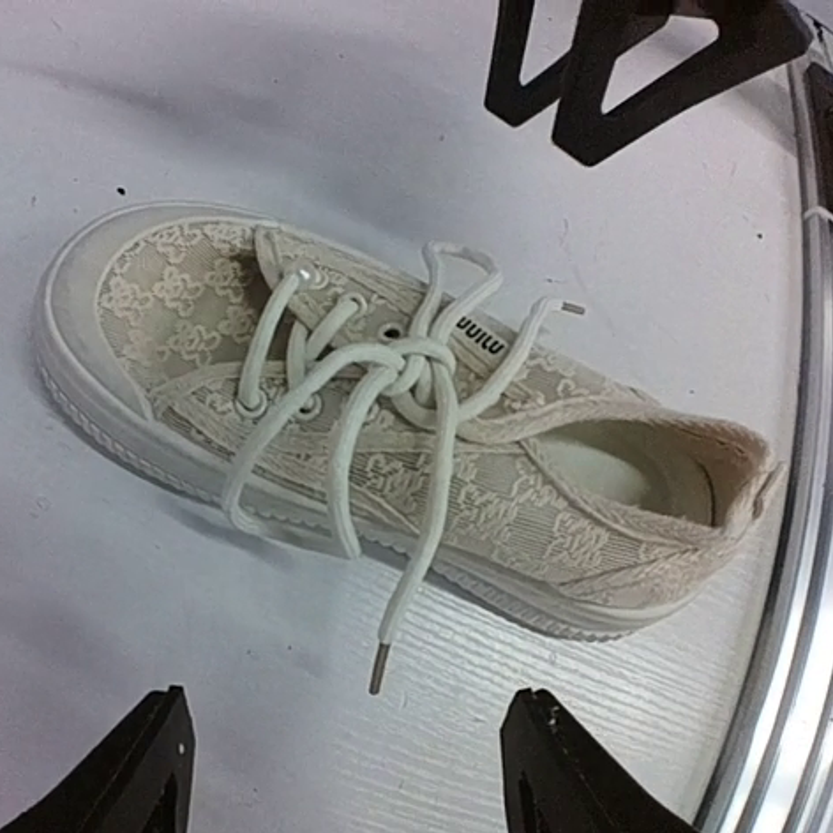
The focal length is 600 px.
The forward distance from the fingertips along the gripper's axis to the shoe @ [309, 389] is 76 mm.
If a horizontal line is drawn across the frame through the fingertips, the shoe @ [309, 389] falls above it.
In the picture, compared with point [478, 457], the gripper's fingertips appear lower.
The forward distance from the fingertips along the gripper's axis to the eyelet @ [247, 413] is 86 mm.
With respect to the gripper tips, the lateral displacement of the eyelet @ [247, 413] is 30 mm left.
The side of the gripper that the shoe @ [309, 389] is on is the left.
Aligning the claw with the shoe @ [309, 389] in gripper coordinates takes 12 mm left and 28 mm up.
